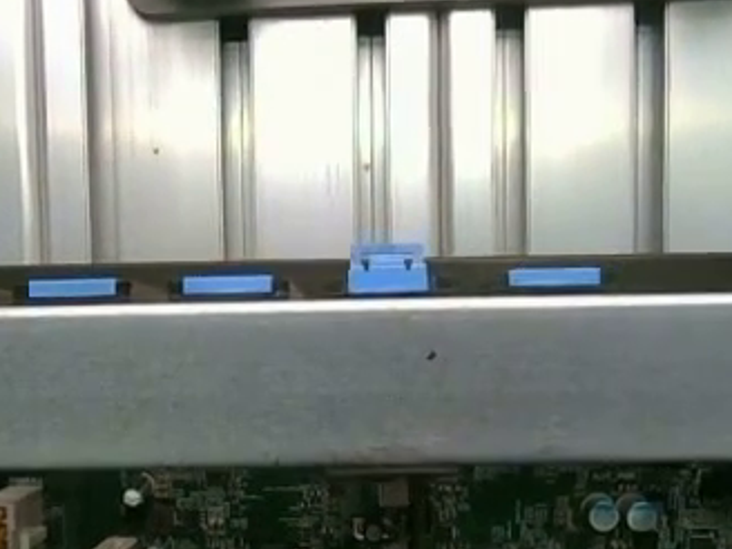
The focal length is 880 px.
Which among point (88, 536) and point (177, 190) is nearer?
point (88, 536)

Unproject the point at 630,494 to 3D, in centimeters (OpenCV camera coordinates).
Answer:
(7.2, 6.0, 23.4)

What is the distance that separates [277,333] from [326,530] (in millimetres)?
160

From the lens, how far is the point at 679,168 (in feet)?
0.853

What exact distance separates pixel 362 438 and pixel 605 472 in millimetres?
166

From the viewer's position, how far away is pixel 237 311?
89 mm

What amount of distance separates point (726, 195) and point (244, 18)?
149 millimetres

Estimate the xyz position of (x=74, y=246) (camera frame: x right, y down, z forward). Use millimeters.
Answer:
(-87, -8, 264)

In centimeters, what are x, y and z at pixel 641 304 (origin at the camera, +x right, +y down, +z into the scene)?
(2.8, 0.3, 8.9)

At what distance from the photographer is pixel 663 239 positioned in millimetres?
257

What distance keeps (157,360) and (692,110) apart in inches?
8.44

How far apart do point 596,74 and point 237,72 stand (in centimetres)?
10.5

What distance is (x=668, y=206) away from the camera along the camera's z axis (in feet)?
0.848

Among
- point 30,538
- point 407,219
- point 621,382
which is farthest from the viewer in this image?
point 407,219

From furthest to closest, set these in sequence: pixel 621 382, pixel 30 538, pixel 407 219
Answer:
pixel 407 219
pixel 30 538
pixel 621 382

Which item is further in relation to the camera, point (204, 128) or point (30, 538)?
point (204, 128)

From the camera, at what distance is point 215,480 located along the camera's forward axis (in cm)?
23.8

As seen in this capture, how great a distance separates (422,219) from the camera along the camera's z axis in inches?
10.28

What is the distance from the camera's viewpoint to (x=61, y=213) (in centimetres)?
26.4

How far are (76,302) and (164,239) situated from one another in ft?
0.555

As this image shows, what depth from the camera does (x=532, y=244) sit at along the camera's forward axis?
0.850 ft

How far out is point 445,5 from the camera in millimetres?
263

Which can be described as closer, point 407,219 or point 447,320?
point 447,320
